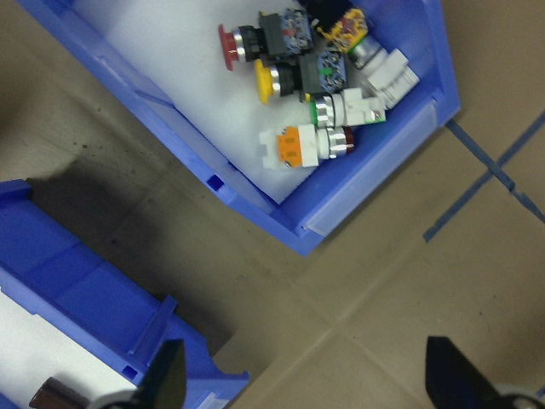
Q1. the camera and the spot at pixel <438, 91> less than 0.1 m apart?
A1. nope

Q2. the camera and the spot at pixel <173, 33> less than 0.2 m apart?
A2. nope

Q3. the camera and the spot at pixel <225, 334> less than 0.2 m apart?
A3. nope

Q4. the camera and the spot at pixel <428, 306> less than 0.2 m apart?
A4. nope

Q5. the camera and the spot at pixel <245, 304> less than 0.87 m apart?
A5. yep

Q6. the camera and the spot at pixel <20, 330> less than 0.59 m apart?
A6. yep

